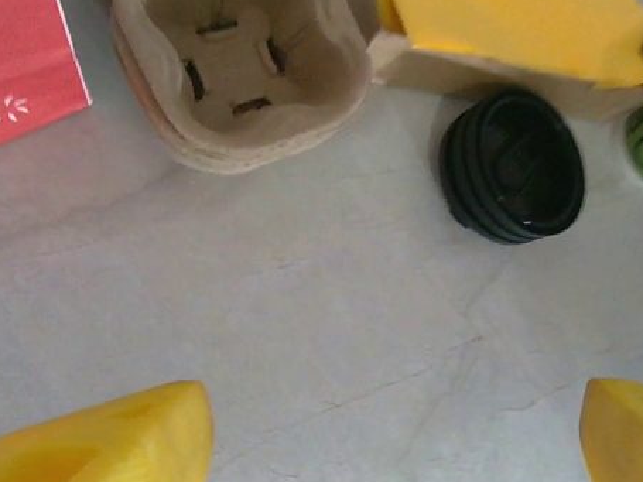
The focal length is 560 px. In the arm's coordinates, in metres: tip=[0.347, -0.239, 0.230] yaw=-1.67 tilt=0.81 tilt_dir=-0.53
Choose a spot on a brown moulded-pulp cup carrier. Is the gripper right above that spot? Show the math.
Brown moulded-pulp cup carrier: at (236, 44)
Where the gripper would land: (226, 371)
Gap right in the image ≈ -0.009 m
Gap up in the image ≈ 0.165 m
Image right, in the arm's axes = (cos(yaw), sin(yaw)) = (cos(-1.67), sin(-1.67)) = (-0.099, -0.995)
Image up, in the arm's axes = (-sin(yaw), cos(yaw)) = (0.995, -0.099)
Move = gap right × image right + gap up × image up = -0.009 × (-0.099, -0.995) + 0.165 × (0.995, -0.099) = (0.165, -0.007) m
Goal = tip + move = (0.347, -0.239) + (0.165, -0.007) = (0.512, -0.246) m
Distance to move = √(0.165² + (-0.007)²) = 0.165 m
Lined up (within 0.02 m)? 0.165 ≥ 0.02, so no
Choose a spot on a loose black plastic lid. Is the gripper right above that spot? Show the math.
Loose black plastic lid: at (512, 164)
Where the gripper would land: (226, 371)
Gap right in the image ≈ 0.158 m
Gap up in the image ≈ 0.118 m
Image right, in the arm's axes = (cos(yaw), sin(yaw)) = (cos(-1.67), sin(-1.67)) = (-0.099, -0.995)
Image up, in the arm's axes = (-sin(yaw), cos(yaw)) = (0.995, -0.099)
Move = gap right × image right + gap up × image up = 0.158 × (-0.099, -0.995) + 0.118 × (0.995, -0.099) = (0.102, -0.169) m
Goal = tip + move = (0.347, -0.239) + (0.102, -0.169) = (0.449, -0.408) m
Distance to move = √(0.102² + (-0.169)²) = 0.197 m
Lined up (within 0.02 m)? 0.197 ≥ 0.02, so no
